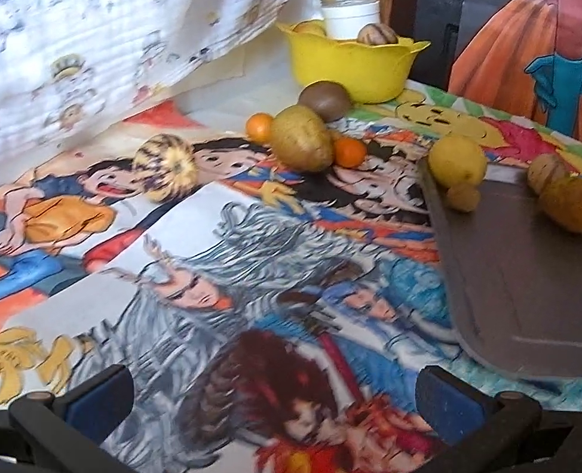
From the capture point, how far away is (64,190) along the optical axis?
334 millimetres

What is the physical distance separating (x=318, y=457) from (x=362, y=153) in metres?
0.311

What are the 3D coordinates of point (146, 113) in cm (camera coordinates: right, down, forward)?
(-15.8, -13.8, 45.7)

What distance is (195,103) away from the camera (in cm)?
52.9

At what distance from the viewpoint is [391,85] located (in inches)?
22.82

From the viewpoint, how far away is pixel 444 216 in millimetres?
360

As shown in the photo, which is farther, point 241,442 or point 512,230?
point 512,230

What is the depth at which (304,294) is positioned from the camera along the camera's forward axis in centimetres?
25.5

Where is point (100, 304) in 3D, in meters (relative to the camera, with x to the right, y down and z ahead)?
(-0.105, 0.037, 0.226)

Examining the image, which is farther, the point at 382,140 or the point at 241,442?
the point at 382,140

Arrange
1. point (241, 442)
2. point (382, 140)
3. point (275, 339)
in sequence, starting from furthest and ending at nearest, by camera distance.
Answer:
1. point (382, 140)
2. point (275, 339)
3. point (241, 442)

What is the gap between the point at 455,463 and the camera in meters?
0.063

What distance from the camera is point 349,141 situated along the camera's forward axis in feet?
1.366

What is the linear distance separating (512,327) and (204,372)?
0.617 feet

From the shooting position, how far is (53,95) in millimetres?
295

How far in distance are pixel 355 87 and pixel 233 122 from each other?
0.180 metres

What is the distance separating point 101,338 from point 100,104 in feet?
0.783

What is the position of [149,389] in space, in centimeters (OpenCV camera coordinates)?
(-6.3, 6.8, 18.1)

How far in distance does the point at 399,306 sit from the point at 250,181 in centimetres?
17.8

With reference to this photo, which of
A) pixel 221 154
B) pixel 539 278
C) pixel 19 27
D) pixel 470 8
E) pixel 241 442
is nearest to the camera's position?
pixel 241 442

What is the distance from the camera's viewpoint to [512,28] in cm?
77.0

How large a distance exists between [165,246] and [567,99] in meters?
0.899

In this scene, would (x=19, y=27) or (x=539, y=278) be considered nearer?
(x=19, y=27)
